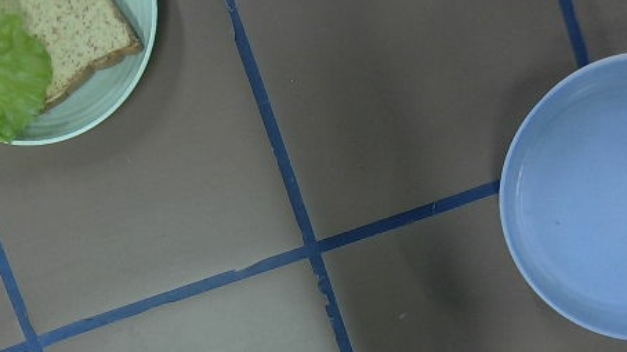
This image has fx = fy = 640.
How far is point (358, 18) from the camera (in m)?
0.49
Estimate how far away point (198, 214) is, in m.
0.51
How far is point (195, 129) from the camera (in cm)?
50.8
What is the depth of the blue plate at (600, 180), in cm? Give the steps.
True size ≈ 19.9 cm
Opposite edges: (600, 61), (600, 331)
Size in the image = 331 - 61 = 270 px
Depth = focal length × true size / size in the image = 640 × 19.9 / 270 = 47.2 cm
